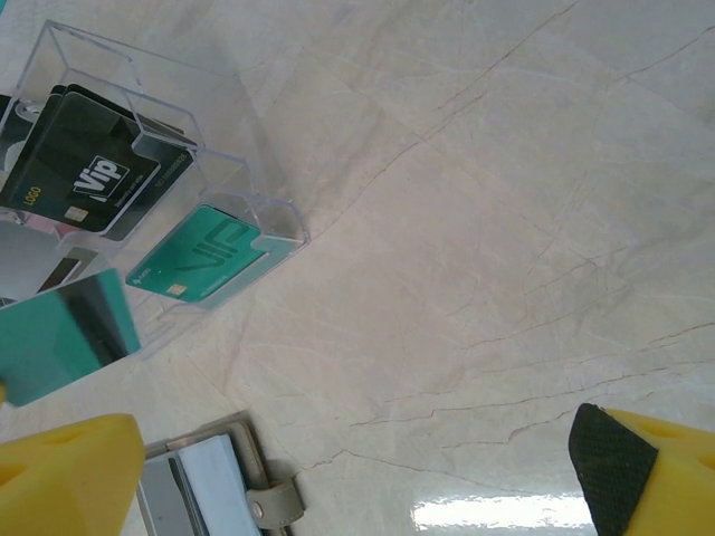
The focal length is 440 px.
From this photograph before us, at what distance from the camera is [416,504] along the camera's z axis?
211 millimetres

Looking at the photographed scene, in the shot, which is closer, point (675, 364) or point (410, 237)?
point (675, 364)

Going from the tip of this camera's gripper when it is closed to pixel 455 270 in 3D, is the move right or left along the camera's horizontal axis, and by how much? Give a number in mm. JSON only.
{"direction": "right", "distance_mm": 43}

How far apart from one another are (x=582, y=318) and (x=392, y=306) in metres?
0.080

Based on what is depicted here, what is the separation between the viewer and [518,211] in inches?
6.71

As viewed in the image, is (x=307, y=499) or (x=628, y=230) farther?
(x=307, y=499)

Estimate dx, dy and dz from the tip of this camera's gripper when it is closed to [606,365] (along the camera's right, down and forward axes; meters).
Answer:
(0.091, 0.000, 0.066)

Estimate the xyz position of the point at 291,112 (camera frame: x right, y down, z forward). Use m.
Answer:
(-0.032, -0.083, 0.230)

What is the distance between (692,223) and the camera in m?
0.140

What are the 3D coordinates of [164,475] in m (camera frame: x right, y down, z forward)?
(-0.136, 0.150, 0.317)

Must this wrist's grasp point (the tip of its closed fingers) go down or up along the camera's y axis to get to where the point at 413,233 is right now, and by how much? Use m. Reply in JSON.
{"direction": "up", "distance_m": 0.051}

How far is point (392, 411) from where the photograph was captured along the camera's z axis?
213 mm

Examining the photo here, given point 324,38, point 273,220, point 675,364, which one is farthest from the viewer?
point 273,220

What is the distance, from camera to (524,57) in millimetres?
163

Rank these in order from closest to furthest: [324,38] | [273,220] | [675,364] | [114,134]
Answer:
[675,364] < [114,134] < [324,38] < [273,220]

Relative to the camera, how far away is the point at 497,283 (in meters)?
0.178

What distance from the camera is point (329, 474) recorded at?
9.49 inches

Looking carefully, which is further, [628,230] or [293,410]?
[293,410]

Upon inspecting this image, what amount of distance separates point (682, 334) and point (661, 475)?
0.099 metres

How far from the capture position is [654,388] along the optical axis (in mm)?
151

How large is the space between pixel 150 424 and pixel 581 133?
35.0 centimetres

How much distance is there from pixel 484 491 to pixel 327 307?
4.39 inches

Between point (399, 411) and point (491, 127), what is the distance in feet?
0.440

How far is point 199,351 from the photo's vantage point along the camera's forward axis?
297mm

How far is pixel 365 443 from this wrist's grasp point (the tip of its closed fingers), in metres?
0.143

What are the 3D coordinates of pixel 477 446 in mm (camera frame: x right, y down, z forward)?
(55, 77, 190)

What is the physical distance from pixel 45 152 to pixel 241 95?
0.104 meters
